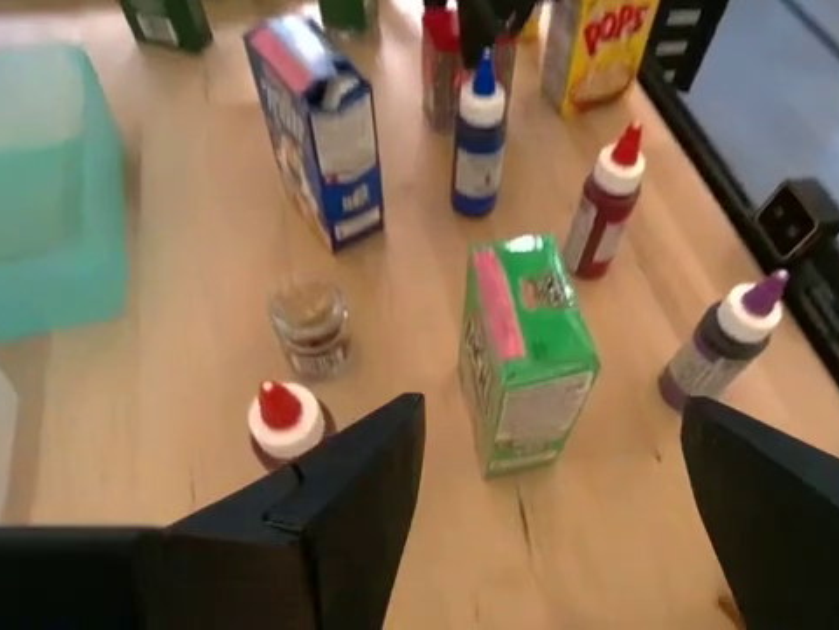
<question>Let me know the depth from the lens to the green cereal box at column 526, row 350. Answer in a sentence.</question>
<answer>The camera sees the green cereal box at column 526, row 350 at a depth of 22.0 centimetres.</answer>
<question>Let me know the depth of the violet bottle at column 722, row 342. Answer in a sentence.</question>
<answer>The camera sees the violet bottle at column 722, row 342 at a depth of 29.0 centimetres.</answer>
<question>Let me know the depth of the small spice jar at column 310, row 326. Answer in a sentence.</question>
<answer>The camera sees the small spice jar at column 310, row 326 at a depth of 29.5 centimetres.</answer>
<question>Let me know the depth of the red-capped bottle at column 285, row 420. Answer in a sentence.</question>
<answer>The camera sees the red-capped bottle at column 285, row 420 at a depth of 21.9 centimetres.</answer>
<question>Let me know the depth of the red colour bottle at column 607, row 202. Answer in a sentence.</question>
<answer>The camera sees the red colour bottle at column 607, row 202 at a depth of 33.6 centimetres.</answer>
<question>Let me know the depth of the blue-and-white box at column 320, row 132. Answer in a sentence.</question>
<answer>The camera sees the blue-and-white box at column 320, row 132 at a depth of 29.8 centimetres.</answer>
